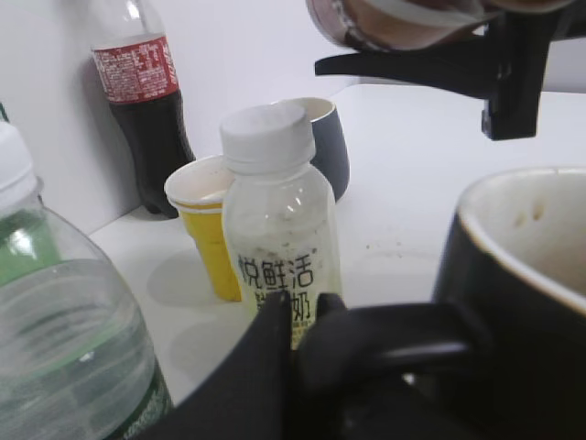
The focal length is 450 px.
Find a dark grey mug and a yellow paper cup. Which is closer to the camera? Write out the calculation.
Dark grey mug: at (328, 146), depth: about 38.6 cm
Yellow paper cup: at (206, 225), depth: about 27.5 cm
Compare the depths: 27.5 < 38.6
Answer: yellow paper cup
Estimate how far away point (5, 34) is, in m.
0.34
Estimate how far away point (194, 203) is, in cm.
26.9
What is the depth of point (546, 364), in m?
0.06
